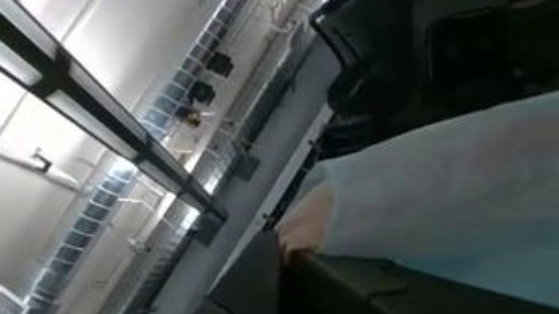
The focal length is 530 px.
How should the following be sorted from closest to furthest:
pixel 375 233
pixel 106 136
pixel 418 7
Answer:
pixel 375 233, pixel 418 7, pixel 106 136

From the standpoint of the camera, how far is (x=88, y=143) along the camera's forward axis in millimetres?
3970

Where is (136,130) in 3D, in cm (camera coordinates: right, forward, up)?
(-80.1, 286.0, 14.9)

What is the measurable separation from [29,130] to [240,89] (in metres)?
2.391

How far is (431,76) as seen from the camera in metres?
0.318

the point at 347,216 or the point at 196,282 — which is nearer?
the point at 347,216

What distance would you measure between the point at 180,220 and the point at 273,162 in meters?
1.092

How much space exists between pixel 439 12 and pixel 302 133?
5060 mm

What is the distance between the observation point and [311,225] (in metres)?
0.098

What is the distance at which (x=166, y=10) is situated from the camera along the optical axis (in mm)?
3925

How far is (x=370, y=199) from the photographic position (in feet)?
0.311

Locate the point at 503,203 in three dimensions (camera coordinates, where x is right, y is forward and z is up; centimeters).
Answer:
(3.8, 9.3, -0.8)

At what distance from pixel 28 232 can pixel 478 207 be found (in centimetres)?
423.6

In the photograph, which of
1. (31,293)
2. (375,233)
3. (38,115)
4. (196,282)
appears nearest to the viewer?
(375,233)

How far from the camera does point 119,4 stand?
334.7 centimetres

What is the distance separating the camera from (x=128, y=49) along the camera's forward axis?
3.700 m

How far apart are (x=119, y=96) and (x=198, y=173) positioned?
4.691 ft

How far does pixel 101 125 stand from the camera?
246.0cm

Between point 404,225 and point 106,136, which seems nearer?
point 404,225

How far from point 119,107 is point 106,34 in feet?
3.422

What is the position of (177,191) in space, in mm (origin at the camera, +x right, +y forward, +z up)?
(-800, 4007, -270)

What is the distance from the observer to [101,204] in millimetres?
4044

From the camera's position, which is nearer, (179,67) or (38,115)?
(38,115)
